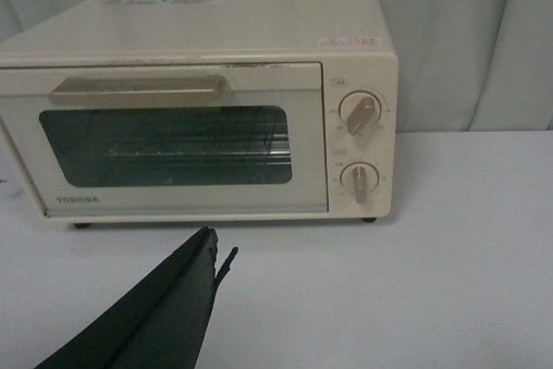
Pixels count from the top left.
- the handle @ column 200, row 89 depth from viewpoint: 32.7 cm.
